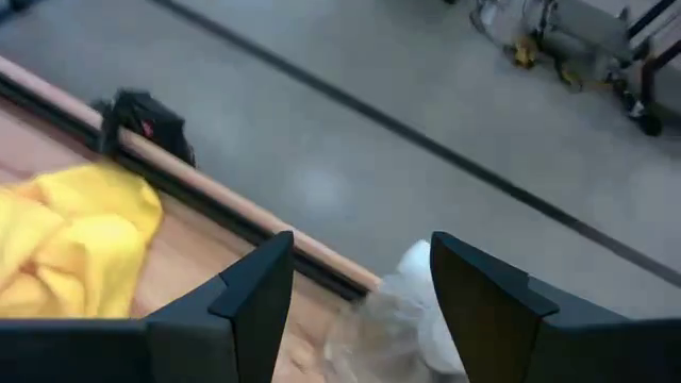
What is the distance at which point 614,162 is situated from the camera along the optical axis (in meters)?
1.778

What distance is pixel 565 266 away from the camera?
1.455 meters

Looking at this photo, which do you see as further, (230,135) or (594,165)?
(594,165)

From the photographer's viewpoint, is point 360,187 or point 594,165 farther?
point 594,165

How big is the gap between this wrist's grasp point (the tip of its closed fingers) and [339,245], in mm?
1189

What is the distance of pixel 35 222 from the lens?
303mm

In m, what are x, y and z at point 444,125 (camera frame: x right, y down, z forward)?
(0.497, -0.321, 1.653)

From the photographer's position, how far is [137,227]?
1.152ft

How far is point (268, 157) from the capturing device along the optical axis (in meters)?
1.376

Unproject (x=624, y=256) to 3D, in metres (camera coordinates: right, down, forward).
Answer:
(1.273, 0.289, 1.539)

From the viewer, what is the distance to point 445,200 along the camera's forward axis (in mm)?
1472

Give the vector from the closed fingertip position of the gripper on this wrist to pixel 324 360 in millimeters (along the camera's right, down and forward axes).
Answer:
(-27, 154, 247)

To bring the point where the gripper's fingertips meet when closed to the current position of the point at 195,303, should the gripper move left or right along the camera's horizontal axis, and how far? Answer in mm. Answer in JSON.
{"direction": "left", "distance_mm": 37}

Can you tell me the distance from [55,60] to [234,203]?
1.480 meters

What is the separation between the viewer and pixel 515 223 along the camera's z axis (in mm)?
1496

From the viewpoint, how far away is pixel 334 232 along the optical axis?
4.268 feet

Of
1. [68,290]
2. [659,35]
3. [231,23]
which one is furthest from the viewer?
[659,35]

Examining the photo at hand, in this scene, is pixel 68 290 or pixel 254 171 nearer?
pixel 68 290

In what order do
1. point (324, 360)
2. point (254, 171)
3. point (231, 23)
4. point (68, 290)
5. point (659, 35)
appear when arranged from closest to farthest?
1. point (68, 290)
2. point (324, 360)
3. point (254, 171)
4. point (231, 23)
5. point (659, 35)

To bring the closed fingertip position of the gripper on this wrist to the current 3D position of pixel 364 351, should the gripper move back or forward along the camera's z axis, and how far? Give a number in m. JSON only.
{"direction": "forward", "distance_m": 0.258}

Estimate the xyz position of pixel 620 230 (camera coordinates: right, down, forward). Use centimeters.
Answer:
(130.6, 17.6, 159.7)

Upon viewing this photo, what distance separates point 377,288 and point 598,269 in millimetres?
1548

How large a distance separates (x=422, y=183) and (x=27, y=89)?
1.307 meters

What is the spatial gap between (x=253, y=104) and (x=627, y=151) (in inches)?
76.29

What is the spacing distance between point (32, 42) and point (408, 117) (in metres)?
1.566

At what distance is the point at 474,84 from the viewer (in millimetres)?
1816

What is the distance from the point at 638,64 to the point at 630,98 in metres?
0.263
